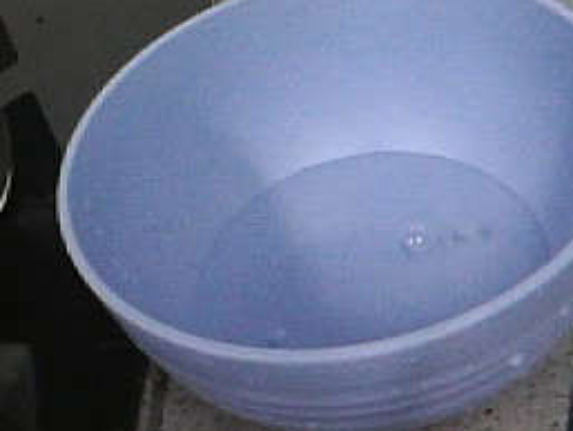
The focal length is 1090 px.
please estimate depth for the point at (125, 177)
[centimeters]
Looks like 31.4 centimeters.
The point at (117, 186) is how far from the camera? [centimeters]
About 30.8 centimeters from the camera.
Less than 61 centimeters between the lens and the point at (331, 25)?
Yes.
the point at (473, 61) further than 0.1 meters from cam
Yes.
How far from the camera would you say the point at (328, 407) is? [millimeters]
Roughly 248 millimeters from the viewpoint.
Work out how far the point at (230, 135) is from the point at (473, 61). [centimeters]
Best guess: 8.0 centimeters.
